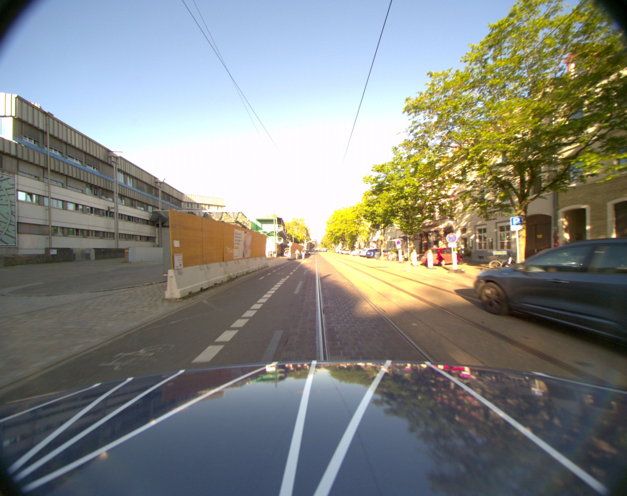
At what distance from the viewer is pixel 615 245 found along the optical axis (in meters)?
11.2

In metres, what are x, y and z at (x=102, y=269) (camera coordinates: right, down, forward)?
(-16.10, 1.45, 16.74)

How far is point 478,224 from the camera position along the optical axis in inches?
801

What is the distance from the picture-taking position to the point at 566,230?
13478 millimetres

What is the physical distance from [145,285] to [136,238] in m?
35.4

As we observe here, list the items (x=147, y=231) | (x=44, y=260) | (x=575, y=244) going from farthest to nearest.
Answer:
(x=147, y=231), (x=44, y=260), (x=575, y=244)

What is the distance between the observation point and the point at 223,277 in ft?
36.1

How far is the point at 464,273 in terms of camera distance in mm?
14760

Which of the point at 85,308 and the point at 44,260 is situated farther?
the point at 44,260

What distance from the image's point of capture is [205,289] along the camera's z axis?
356 inches

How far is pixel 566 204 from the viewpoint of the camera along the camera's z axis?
13.1 m

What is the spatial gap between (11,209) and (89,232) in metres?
9.31

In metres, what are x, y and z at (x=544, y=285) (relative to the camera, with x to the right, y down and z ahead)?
(4.05, 0.62, 3.88)

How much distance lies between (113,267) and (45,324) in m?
16.2

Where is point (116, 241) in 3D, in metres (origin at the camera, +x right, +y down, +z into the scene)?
(-28.00, -1.30, 31.04)

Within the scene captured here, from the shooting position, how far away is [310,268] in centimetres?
1938

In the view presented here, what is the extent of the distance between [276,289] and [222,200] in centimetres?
5873

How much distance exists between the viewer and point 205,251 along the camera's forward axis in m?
9.48

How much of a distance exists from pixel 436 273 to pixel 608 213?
8454 mm

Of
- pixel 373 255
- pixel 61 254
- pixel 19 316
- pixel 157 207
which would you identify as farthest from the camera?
pixel 157 207

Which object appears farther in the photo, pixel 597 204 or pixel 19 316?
pixel 597 204

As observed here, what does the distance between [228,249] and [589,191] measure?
1993 centimetres

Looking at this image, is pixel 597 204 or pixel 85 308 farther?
pixel 597 204
